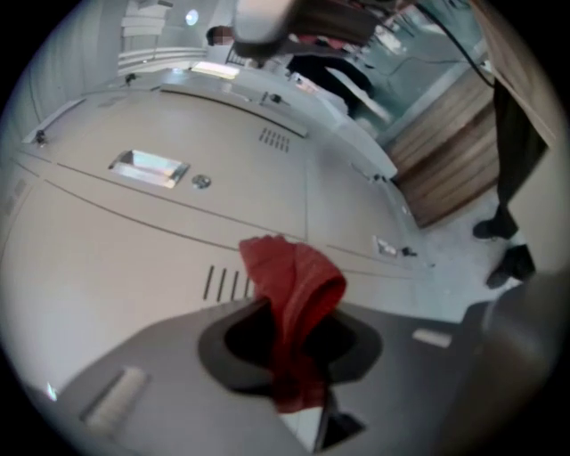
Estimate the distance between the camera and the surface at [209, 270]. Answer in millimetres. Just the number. 103
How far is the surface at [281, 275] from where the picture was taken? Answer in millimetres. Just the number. 90
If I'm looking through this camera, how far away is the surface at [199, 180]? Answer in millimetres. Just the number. 133
